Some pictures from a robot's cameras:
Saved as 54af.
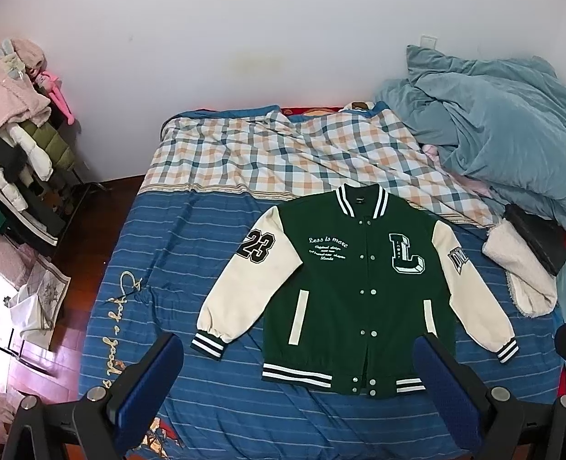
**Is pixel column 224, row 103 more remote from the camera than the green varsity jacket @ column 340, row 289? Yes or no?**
Yes

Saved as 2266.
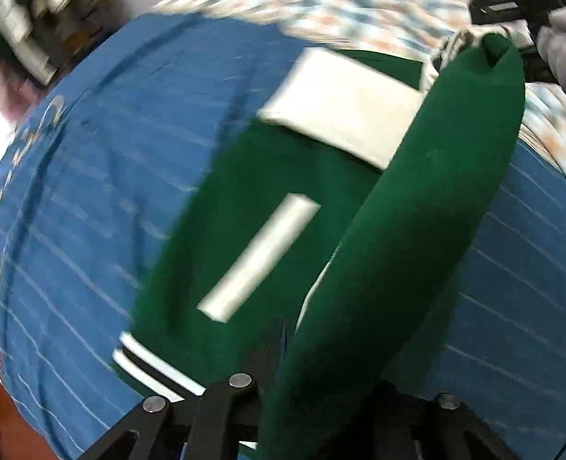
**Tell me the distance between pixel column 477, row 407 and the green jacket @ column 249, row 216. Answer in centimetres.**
34.7 cm

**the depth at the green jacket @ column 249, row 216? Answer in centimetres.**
29.8 cm

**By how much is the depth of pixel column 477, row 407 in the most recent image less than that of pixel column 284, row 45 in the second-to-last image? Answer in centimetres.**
84.4 cm

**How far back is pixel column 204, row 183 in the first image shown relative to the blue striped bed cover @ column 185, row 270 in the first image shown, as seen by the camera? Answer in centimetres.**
20.5 cm

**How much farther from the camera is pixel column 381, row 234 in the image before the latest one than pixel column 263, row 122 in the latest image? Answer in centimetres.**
52.8 cm

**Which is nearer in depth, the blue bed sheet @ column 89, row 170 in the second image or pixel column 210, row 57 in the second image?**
The blue bed sheet @ column 89, row 170 in the second image

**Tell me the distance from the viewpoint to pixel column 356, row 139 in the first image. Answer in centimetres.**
109.0 cm

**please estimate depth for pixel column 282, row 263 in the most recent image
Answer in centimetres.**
27.7 cm

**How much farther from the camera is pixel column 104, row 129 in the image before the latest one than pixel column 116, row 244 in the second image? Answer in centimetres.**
106.4 cm

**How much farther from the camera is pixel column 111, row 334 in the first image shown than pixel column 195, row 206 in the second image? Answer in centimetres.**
39.2 cm

